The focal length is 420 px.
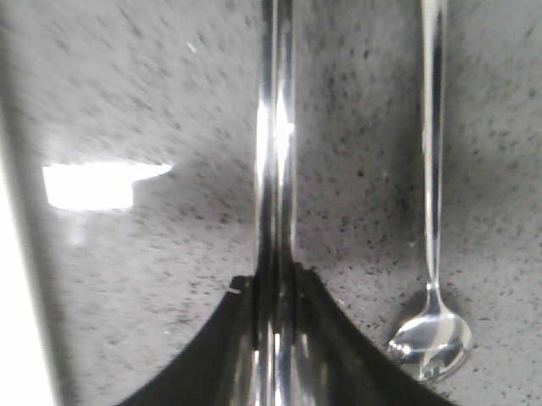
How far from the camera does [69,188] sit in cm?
15.3

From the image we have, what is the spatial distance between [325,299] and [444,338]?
11.0cm

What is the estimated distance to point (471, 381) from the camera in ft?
0.611

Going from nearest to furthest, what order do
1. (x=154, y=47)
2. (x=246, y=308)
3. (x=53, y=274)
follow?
(x=246, y=308), (x=154, y=47), (x=53, y=274)

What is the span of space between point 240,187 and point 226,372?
0.093 m

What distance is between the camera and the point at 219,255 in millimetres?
164

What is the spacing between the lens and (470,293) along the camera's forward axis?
0.572 ft

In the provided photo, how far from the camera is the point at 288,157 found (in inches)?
6.07

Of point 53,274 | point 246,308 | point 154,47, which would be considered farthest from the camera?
point 53,274

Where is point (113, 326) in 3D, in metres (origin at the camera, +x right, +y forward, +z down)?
(-0.062, 0.169, 0.054)

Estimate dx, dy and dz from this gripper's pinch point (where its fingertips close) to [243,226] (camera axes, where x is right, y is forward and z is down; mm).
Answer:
(-13, 45, -19)

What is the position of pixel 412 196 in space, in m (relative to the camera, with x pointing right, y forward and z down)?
(0.055, 0.162, 0.001)

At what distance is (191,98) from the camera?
147mm

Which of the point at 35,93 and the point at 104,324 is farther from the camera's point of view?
the point at 104,324

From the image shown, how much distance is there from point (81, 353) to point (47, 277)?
0.036m

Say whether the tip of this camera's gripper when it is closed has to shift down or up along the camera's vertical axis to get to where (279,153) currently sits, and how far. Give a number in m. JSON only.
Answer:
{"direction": "up", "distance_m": 0.047}

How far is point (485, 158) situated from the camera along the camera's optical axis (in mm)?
159

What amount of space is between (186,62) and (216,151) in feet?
0.106

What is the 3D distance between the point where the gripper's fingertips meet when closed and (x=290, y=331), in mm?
15

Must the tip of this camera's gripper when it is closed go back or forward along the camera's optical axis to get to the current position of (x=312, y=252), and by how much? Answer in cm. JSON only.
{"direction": "forward", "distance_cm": 4.9}

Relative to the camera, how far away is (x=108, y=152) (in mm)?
151

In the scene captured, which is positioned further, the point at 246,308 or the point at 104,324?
the point at 104,324

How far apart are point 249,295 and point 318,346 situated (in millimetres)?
25

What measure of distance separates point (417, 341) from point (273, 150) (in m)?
0.103

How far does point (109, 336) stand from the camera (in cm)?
17.0

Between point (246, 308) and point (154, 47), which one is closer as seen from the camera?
point (246, 308)

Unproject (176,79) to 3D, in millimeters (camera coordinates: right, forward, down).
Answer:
(-32, 145, -39)
